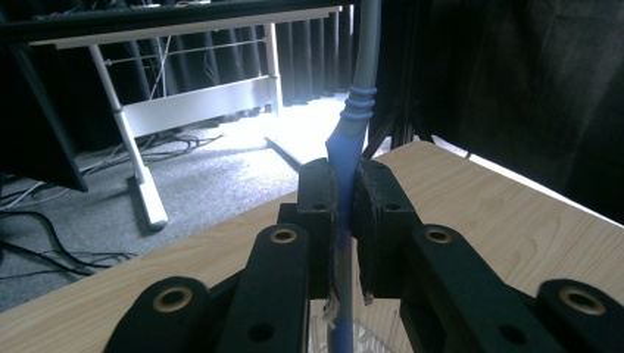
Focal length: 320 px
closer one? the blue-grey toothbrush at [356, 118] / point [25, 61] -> the blue-grey toothbrush at [356, 118]
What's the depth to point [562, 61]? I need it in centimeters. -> approximately 104.8 cm
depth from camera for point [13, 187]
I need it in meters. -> approximately 1.585 m
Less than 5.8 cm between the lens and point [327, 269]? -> no
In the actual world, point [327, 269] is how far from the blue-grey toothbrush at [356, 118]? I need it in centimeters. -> approximately 4.3 cm
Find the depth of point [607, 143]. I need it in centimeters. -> approximately 102.1 cm
